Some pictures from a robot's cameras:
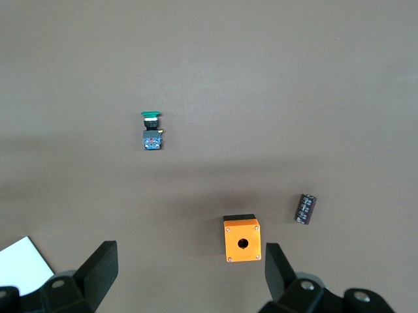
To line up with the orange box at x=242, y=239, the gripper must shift right.
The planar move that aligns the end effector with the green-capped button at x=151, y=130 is 11 centimetres left and 7 centimetres up.
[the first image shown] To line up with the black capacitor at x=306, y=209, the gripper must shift right.
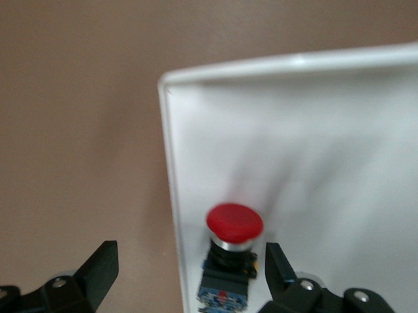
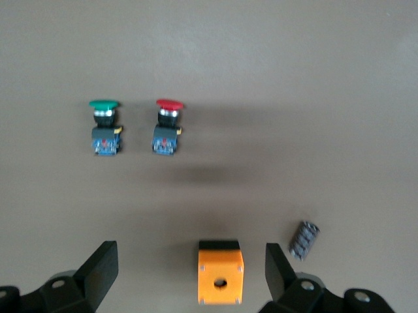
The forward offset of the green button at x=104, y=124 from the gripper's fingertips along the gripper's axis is 21 centimetres.
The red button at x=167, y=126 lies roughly 23 centimetres from the fingertips.
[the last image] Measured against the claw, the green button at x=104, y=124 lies left.
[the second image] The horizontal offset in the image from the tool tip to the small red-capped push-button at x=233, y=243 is 3 centimetres right.
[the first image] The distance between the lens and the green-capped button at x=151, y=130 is 52 centimetres.
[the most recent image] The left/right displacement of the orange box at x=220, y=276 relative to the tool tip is 3 centimetres right.
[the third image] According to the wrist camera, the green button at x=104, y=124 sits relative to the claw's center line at 8 centimetres up.
